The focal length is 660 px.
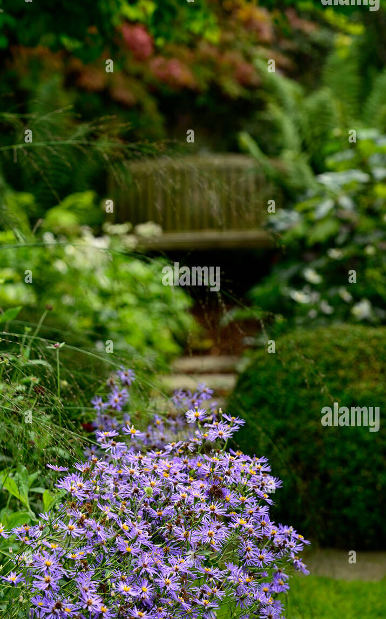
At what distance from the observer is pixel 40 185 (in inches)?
302

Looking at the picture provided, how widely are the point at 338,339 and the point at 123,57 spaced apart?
6.49ft

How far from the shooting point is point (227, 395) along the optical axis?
3064mm

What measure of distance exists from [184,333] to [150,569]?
340cm

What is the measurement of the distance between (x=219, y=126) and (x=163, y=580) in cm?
972

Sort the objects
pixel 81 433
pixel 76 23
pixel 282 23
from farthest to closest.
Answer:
pixel 282 23
pixel 76 23
pixel 81 433

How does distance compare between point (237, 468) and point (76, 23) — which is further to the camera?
point (76, 23)

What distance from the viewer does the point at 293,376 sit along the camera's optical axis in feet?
11.0

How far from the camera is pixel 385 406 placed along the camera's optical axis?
3227 mm

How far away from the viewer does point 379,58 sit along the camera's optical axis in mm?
10381

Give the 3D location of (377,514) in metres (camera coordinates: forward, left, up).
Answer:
(3.05, -0.84, -0.94)

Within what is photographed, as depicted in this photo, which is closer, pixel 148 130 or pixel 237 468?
pixel 237 468

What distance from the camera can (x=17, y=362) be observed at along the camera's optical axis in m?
2.23

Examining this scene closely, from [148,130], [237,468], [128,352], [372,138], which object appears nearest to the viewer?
[237,468]

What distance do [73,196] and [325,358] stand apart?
3.87 m

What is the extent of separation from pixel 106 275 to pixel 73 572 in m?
2.80

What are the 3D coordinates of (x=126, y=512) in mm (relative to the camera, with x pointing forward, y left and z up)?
(1571, 157, -481)

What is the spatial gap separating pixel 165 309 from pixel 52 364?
2.27 meters

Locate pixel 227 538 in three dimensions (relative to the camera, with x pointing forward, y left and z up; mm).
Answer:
(1535, -78, -529)

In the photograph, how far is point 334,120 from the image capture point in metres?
7.38

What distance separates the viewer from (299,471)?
10.2 feet

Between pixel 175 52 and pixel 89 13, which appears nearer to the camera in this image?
pixel 89 13

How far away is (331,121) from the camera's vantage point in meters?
7.70
